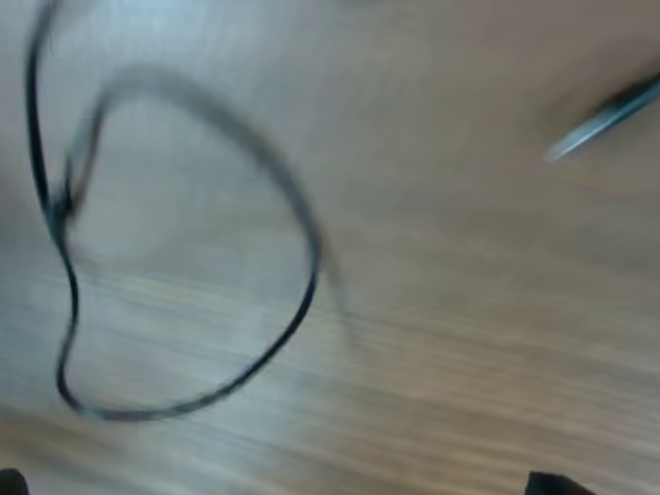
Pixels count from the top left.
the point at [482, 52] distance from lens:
20.4 centimeters.
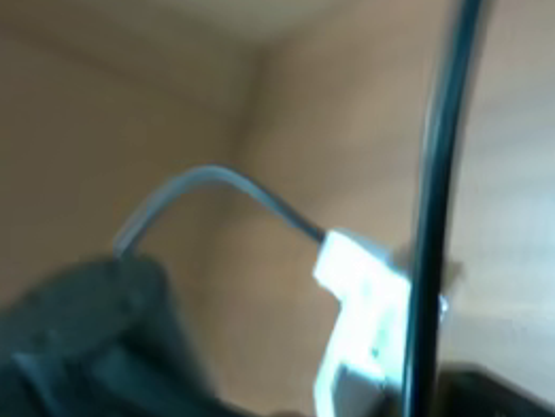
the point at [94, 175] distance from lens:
98.3 centimeters.
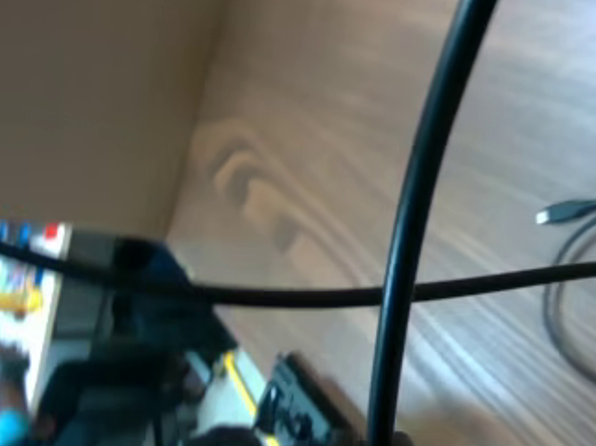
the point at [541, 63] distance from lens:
40.9 centimeters.
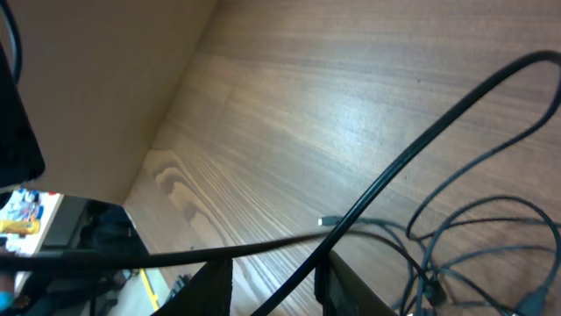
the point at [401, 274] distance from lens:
34.3 centimeters.
